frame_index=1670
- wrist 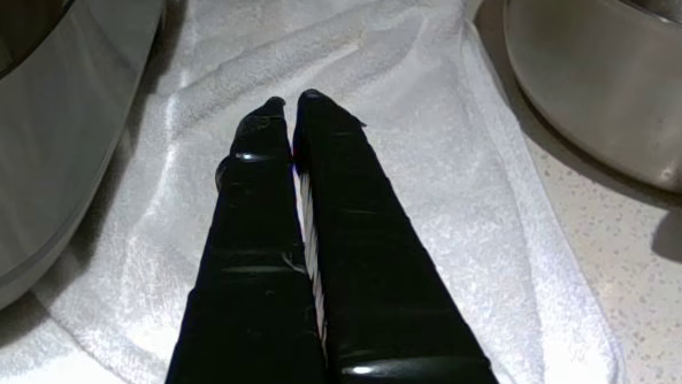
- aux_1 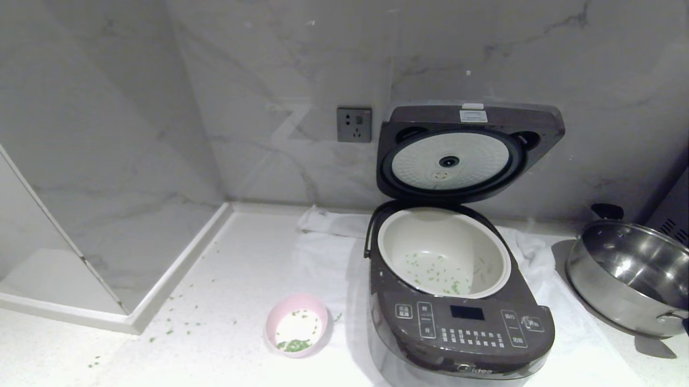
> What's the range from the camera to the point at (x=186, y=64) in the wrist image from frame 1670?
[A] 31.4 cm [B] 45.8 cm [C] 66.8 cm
[B] 45.8 cm
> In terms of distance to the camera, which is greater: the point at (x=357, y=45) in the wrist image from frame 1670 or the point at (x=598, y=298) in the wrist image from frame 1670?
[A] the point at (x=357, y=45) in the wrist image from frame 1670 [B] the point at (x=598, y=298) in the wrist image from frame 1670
[A] the point at (x=357, y=45) in the wrist image from frame 1670
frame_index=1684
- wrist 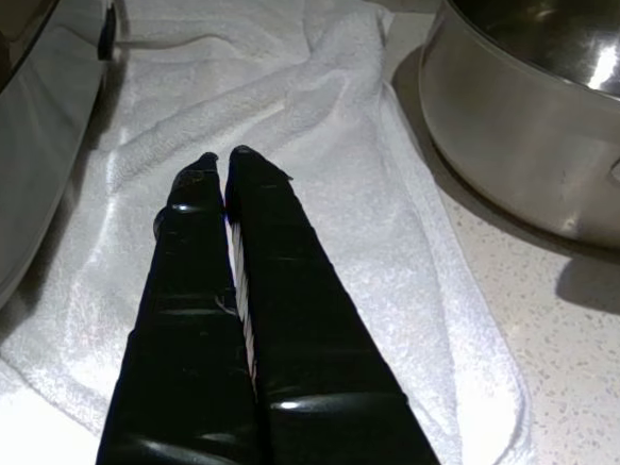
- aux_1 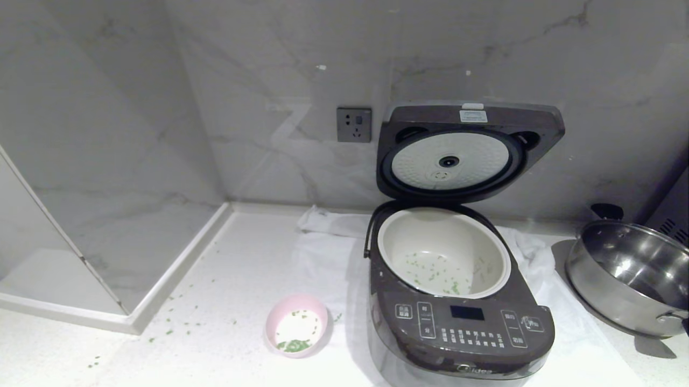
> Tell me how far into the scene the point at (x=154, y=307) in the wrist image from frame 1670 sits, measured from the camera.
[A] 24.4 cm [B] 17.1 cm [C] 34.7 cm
[C] 34.7 cm
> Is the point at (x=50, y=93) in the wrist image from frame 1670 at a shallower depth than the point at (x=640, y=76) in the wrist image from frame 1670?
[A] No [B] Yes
[B] Yes
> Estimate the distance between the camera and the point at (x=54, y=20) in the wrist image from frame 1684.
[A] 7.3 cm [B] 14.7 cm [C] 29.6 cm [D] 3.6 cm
[C] 29.6 cm
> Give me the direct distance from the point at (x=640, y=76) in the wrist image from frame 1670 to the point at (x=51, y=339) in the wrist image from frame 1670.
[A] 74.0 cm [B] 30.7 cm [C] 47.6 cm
[B] 30.7 cm
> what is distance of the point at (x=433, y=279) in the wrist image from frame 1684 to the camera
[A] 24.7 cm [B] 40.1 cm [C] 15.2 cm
[B] 40.1 cm
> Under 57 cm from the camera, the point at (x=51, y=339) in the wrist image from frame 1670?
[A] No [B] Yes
[B] Yes
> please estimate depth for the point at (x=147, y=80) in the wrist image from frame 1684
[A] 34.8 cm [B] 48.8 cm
[B] 48.8 cm
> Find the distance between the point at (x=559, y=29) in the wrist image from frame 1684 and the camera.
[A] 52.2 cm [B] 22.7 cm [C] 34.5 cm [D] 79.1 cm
[A] 52.2 cm
